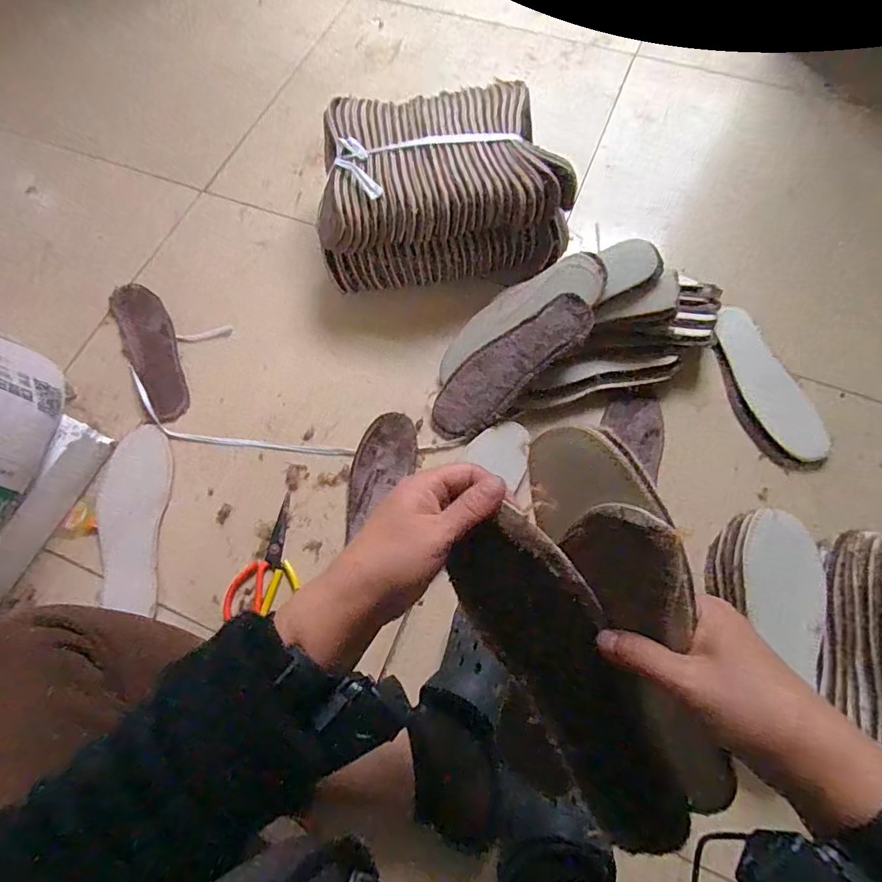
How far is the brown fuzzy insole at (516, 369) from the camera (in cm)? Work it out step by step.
Opposite edges: (436, 433), (581, 299)
True size ≈ 25.4 cm
Size in the image = √((581 − 436)² + (433 − 299)²) = 197 px
Focal length ≈ 500 px
Depth = focal length × true size ÷ size in the image = 500 × 25.4 ÷ 197 = 64.5 cm
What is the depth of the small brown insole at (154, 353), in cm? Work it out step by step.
Opposite edges: (127, 283), (174, 422)
True size ≈ 21.8 cm
Size in the image = √((174 − 127)² + (422 − 283)²) = 147 px
Depth = focal length × true size ÷ size in the image = 500 × 21.8 ÷ 147 = 74.1 cm
